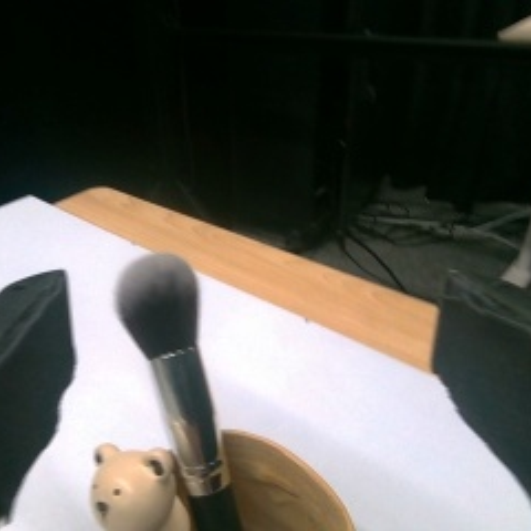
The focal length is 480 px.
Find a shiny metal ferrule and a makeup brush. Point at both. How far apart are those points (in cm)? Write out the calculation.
Shiny metal ferrule: pixel (175, 366), depth ≈ 16.7 cm
Makeup brush: pixel (155, 293), depth ≈ 16.8 cm
Gap in the image plane ≈ 2.6 cm
Depth gap = 16.8 − 16.7 = 0.1 cm
Distance = √(gap in the image plane² + depth gap²) = √(2.6² + 0.1²) = 2.6 cm
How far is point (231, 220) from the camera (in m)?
1.777
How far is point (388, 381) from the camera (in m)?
0.306
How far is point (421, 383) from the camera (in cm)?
30.3
